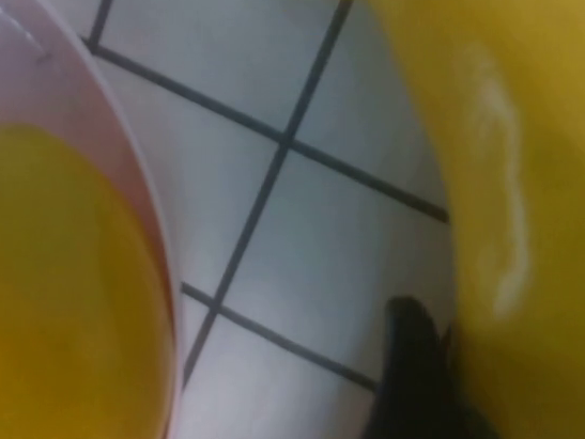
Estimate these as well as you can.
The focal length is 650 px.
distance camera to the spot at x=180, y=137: 168 millimetres.
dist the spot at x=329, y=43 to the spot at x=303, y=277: 58 millimetres.
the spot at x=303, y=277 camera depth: 163 millimetres.
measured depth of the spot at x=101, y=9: 170 millimetres.
